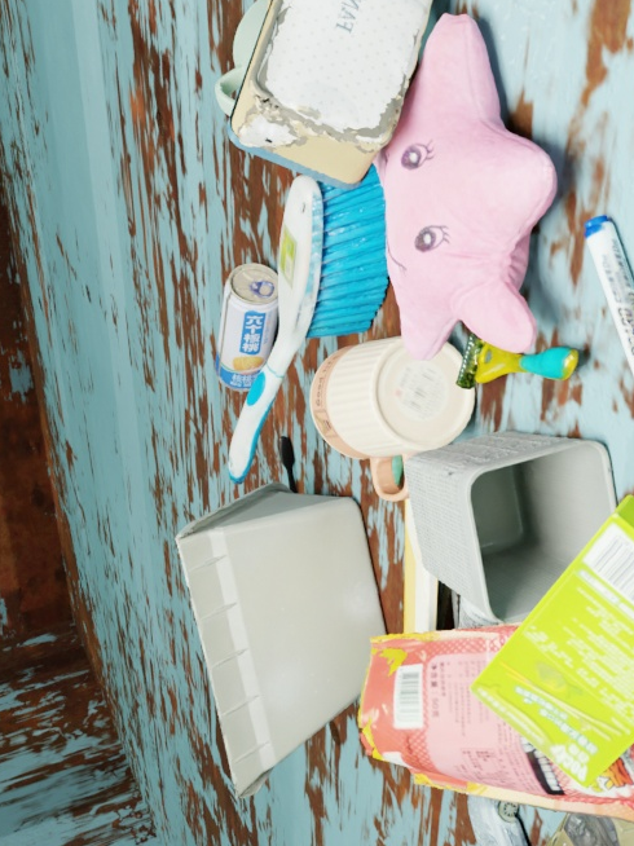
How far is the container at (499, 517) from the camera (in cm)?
70.8
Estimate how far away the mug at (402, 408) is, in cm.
82.5
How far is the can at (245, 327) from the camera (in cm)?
113.7
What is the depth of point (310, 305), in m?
0.887
